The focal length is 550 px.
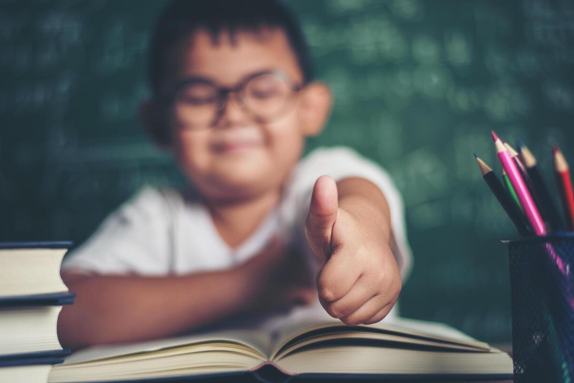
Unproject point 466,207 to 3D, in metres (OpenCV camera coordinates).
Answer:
(0.66, 0.06, 2.01)

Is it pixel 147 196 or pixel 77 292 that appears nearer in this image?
pixel 77 292

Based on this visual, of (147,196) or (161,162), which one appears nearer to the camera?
(147,196)

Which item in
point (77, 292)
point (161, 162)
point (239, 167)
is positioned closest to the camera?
point (77, 292)

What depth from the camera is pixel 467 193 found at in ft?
6.61

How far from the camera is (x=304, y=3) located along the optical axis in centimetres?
207

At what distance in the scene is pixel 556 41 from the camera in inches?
80.9

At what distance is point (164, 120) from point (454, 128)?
1.16 meters

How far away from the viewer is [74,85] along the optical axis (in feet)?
6.75

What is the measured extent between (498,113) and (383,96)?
44 cm

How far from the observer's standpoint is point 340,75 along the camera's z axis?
2067mm

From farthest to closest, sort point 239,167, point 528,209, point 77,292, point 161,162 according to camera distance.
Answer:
point 161,162, point 239,167, point 77,292, point 528,209

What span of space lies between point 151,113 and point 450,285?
122 centimetres

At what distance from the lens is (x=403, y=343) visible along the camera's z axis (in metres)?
0.57

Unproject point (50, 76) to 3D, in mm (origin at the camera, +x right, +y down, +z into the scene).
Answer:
(-878, -428, 2062)

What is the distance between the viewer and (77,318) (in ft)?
2.70

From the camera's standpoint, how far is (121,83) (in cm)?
207

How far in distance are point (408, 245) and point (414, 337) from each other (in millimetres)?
1446

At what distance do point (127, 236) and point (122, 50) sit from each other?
107cm

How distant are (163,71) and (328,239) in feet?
3.11

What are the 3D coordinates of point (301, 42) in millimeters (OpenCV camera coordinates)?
(39, -390, 1439)

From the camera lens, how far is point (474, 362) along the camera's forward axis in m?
0.56
